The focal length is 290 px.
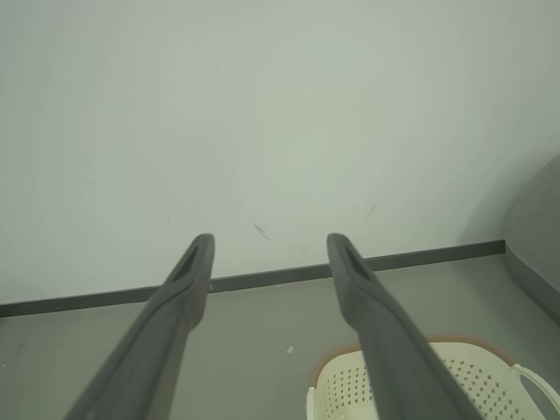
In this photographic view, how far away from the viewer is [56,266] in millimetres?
668

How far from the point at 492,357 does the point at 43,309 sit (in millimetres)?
946

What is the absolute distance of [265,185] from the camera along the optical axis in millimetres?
596

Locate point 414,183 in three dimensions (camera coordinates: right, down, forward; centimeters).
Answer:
(29.3, -5.7, 62.3)

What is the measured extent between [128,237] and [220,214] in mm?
219

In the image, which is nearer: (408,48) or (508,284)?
(408,48)

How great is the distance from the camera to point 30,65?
432 millimetres

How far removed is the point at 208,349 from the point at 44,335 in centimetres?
39.3

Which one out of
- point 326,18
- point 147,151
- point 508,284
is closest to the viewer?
point 326,18

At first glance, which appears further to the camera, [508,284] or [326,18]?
[508,284]

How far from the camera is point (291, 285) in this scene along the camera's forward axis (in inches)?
28.25

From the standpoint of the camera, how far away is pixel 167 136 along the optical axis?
20.53 inches

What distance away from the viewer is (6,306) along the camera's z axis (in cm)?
70.1

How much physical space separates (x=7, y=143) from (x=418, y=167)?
0.802m

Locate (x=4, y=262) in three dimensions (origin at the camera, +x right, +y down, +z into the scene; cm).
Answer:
(-65.4, 12.5, 64.5)

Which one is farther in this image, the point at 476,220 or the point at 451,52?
the point at 476,220

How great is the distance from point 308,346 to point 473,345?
0.291 metres

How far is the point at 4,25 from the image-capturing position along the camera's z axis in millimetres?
395

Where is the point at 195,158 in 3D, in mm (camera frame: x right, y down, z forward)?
(-165, -100, 550)

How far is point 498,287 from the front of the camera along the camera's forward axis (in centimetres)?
66.3

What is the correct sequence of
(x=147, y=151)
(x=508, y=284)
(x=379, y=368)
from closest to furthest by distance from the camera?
(x=379, y=368), (x=147, y=151), (x=508, y=284)

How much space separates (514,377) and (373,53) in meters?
0.522

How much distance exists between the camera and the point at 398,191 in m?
0.630
